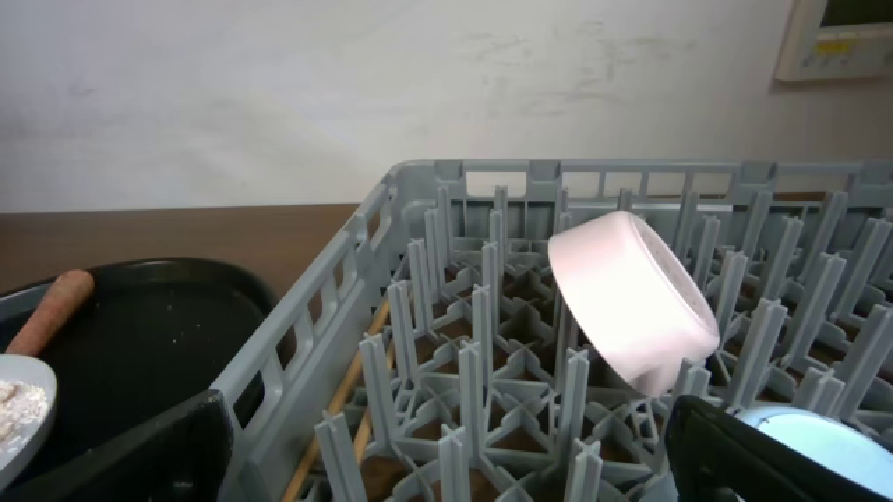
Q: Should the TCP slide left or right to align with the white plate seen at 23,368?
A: It's left for the white plate seen at 23,368.
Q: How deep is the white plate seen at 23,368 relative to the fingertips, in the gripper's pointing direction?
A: Around 8.0 in to go.
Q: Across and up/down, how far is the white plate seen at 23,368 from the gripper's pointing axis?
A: Shift 12.8 in left and 6.2 in down.
